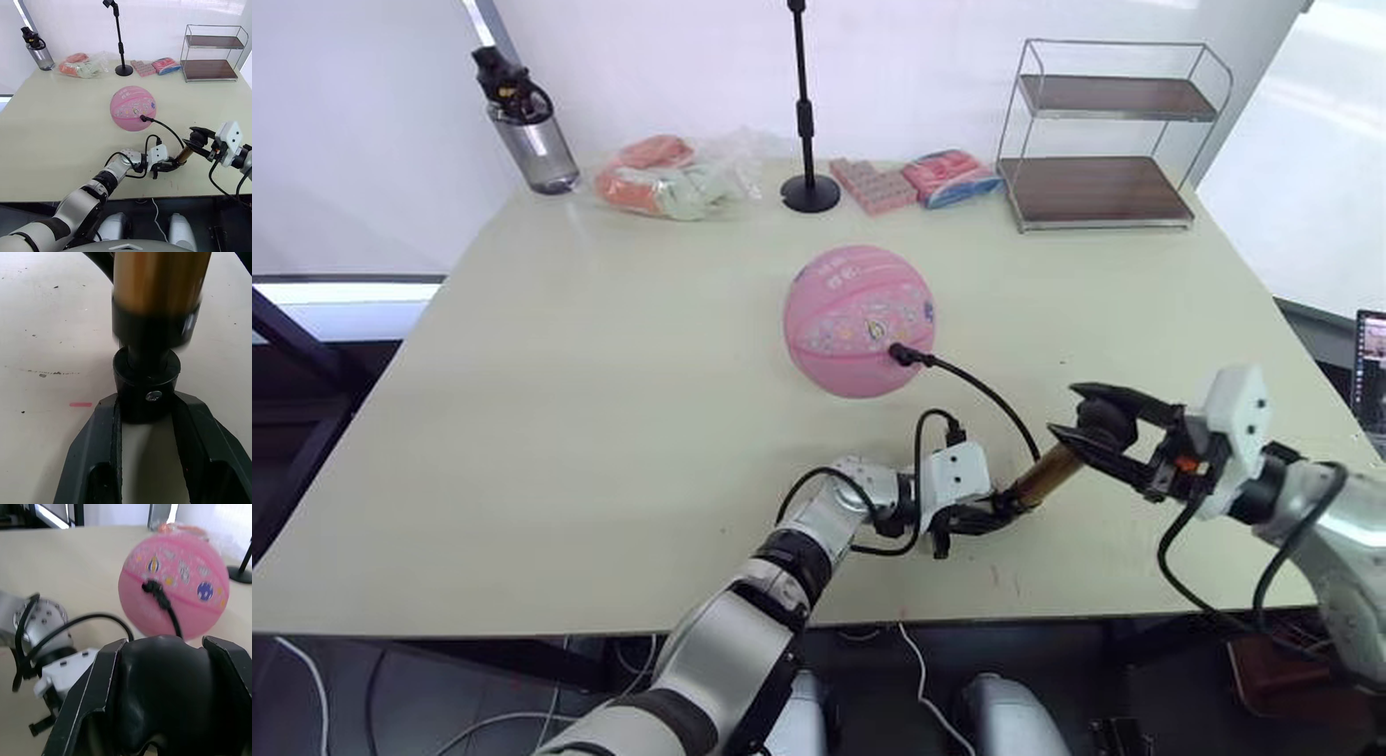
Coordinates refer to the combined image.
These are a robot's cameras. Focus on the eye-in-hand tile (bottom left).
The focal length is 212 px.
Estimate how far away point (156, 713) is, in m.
0.062
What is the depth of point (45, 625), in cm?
22.9
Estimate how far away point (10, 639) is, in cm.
23.1
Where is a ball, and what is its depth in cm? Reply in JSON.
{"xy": [175, 585], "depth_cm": 26.3}
